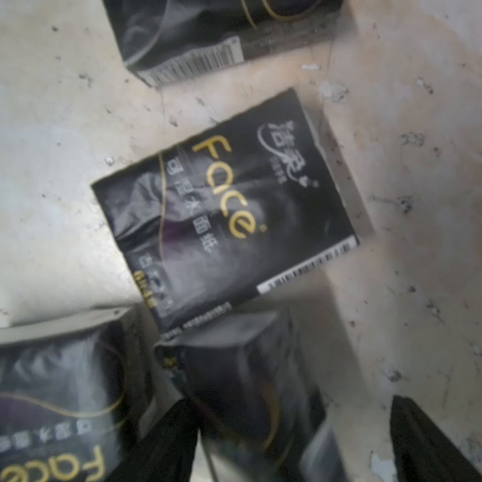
The black packet near 226,216 lies roughly 6 cm from the fingertips.
